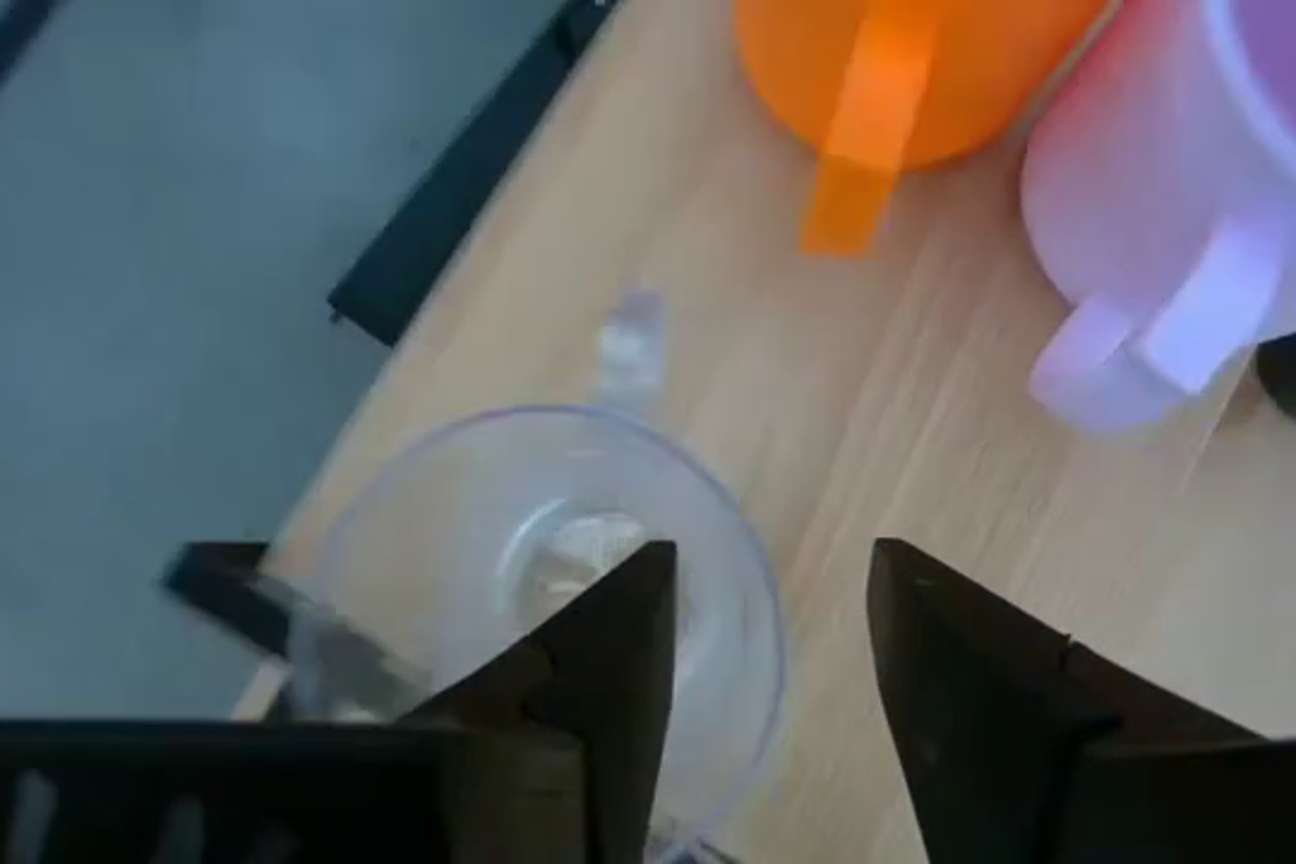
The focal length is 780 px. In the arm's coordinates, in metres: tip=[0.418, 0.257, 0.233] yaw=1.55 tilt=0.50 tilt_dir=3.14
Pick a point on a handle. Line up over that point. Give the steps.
Handle: at (889, 63)
Spot straight below the gripper: (752, 569)
Gap right in the image ≈ 0.024 m
Gap up in the image ≈ 0.096 m
Image right, in the arm's axes = (cos(yaw), sin(yaw)) = (cos(1.55), sin(1.55)) = (0.021, 1.000)
Image up, in the arm's axes = (-sin(yaw), cos(yaw)) = (-1.000, 0.021)
Move = gap right × image right + gap up × image up = 0.024 × (0.021, 1.000) + 0.096 × (-1.000, 0.021) = (-0.095, 0.026) m
New position = tip + move = (0.418, 0.257) + (-0.095, 0.026) = (0.323, 0.283) m
Distance to move = √((-0.095)² + 0.026²) = 0.098 m
Lined up before moving (within 0.02 m)? 0.098 ≥ 0.02, so no
